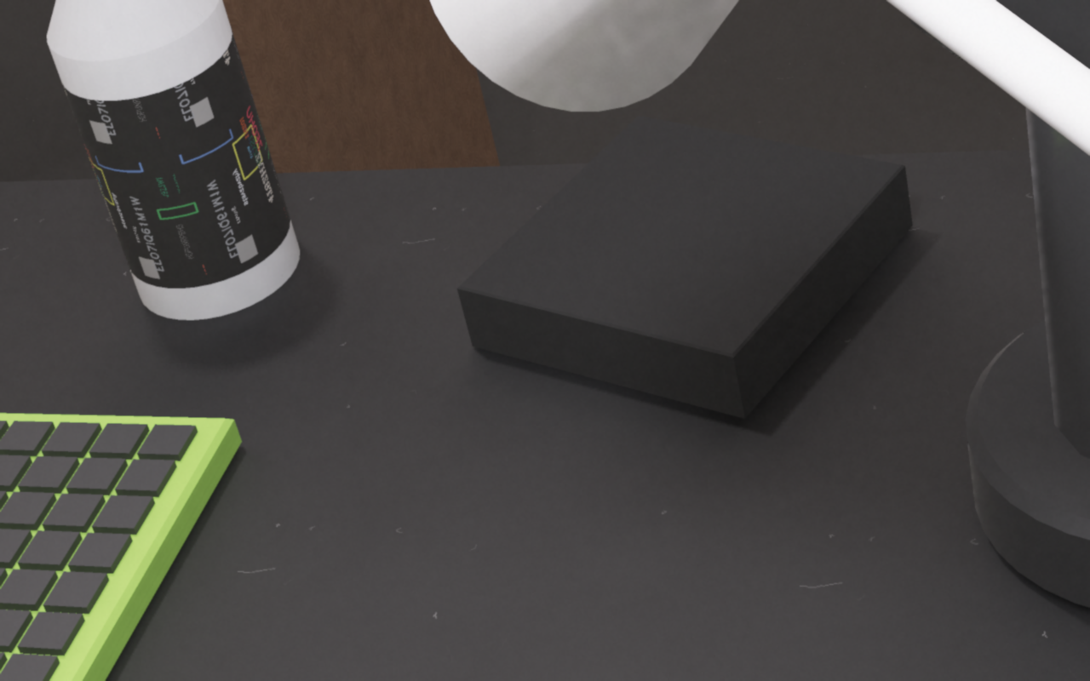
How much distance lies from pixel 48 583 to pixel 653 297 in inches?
8.84

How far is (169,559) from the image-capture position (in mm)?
789

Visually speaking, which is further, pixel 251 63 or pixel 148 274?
pixel 251 63

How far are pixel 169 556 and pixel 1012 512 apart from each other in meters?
0.280

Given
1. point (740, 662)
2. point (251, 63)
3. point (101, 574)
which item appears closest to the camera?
point (740, 662)

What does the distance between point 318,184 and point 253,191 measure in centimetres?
8.3

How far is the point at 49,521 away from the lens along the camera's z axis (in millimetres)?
797

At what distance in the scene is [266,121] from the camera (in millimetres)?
2002

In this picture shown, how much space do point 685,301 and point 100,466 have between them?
209 millimetres

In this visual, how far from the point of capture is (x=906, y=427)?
775 millimetres

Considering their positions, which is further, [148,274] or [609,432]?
[148,274]

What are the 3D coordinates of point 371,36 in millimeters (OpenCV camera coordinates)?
(-163, -286, 2225)

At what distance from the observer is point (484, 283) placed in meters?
0.842

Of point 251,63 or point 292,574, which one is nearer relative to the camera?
point 292,574

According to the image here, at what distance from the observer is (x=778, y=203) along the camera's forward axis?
0.846m

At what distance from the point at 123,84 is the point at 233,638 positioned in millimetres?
216

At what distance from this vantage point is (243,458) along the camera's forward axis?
833mm

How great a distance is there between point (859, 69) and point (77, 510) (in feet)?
6.955

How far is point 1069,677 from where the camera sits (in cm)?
67.2

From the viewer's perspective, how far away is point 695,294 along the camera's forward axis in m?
0.811

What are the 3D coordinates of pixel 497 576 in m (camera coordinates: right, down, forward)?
(-0.015, 0.075, 0.756)

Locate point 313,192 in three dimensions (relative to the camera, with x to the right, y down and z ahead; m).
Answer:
(-0.095, -0.061, 0.970)

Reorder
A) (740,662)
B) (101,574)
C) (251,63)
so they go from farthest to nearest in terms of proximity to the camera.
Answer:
(251,63)
(101,574)
(740,662)
